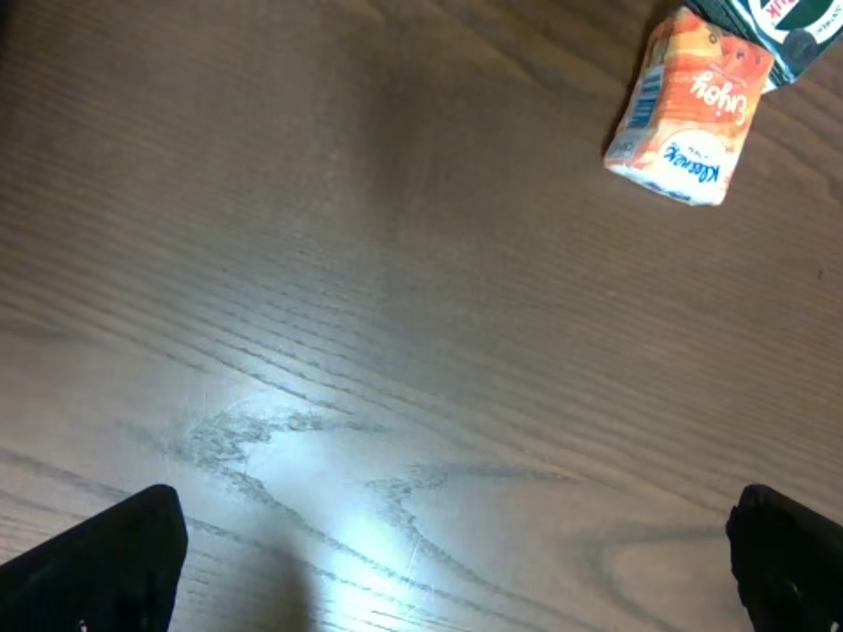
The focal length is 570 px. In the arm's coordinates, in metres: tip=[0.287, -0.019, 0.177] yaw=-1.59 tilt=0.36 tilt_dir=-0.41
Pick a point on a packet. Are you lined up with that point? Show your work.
Packet: at (677, 148)
Where the gripper would land: (393, 341)
Gap right in the picture ≈ 0.122 m
Gap up in the picture ≈ 0.090 m
Picture right, in the arm's axes = (cos(yaw), sin(yaw)) = (cos(-1.59), sin(-1.59)) = (-0.019, -1.000)
Picture up, in the arm's axes = (-sin(yaw), cos(yaw)) = (1.000, -0.019)
Move = gap right * picture right + gap up * picture up = 0.122 * (-0.019, -1.000) + 0.090 * (1.000, -0.019) = (0.088, -0.124) m
New position = tip + move = (0.287, -0.019) + (0.088, -0.124) = (0.375, -0.143) m
Length of the move = sqrt(0.088^2 + (-0.124)^2) = 0.152 m
Lined up (within 0.02 m)? 0.152 >= 0.02, so no
